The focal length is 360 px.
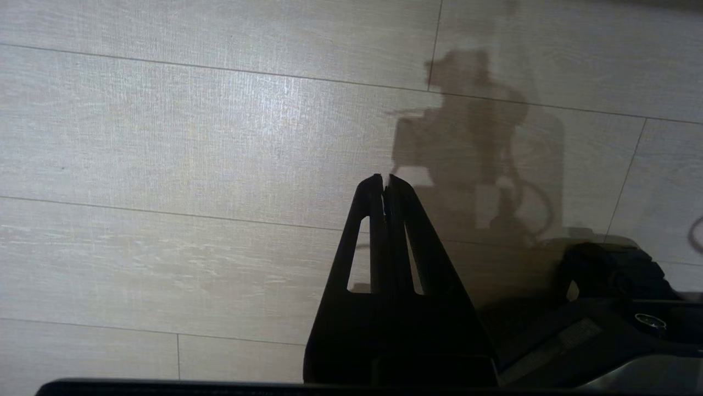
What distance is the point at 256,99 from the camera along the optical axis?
449 millimetres

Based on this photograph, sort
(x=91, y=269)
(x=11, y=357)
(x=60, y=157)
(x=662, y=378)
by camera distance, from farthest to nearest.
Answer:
1. (x=11, y=357)
2. (x=91, y=269)
3. (x=60, y=157)
4. (x=662, y=378)

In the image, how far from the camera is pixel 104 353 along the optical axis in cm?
56.0

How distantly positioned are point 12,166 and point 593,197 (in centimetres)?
78.9

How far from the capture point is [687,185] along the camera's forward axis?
48.1 centimetres

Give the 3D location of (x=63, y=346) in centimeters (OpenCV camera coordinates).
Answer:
(-45.6, 23.0, 55.6)

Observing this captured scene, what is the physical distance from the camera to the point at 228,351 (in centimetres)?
55.8

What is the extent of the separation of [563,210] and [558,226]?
0.023 m

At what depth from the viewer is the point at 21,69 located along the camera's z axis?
0.439 m

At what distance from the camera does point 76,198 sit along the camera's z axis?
0.486m

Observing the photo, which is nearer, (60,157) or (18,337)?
(60,157)

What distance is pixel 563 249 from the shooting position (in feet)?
1.670

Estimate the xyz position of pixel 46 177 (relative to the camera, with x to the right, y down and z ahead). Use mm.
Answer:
(-415, -31, 478)

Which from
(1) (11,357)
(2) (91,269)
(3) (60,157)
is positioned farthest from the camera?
(1) (11,357)

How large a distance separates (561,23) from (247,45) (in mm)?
377

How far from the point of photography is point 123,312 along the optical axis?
53.7 centimetres

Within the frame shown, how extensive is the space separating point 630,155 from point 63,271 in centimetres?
81.3

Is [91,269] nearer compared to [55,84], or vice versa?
[55,84]

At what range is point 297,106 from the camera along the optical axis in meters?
0.451

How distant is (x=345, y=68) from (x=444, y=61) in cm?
12.1

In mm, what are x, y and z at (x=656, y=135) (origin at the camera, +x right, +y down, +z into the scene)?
(397, -85, 462)

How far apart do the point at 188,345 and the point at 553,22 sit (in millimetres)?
676

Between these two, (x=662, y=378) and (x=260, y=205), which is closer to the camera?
(x=662, y=378)
